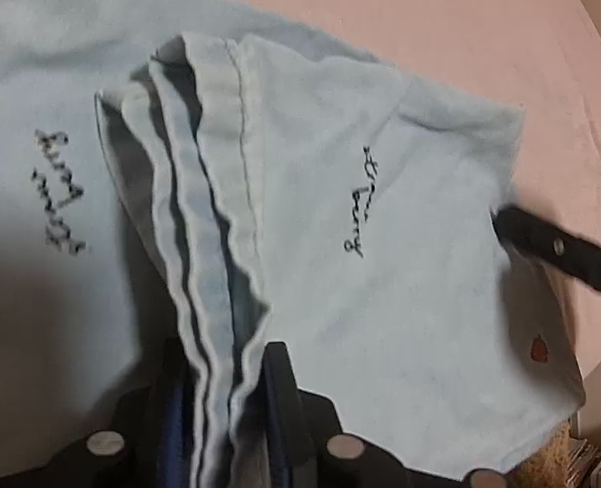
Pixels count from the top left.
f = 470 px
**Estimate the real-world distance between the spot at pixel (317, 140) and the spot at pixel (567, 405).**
I'd say 19.2 cm.

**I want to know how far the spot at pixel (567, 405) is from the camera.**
About 20.9 cm from the camera.

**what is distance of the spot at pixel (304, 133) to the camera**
It's about 13.6 cm away.

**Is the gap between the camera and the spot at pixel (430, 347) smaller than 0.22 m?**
Yes

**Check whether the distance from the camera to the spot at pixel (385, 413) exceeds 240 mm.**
No

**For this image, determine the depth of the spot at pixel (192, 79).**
It's roughly 11.4 cm from the lens.

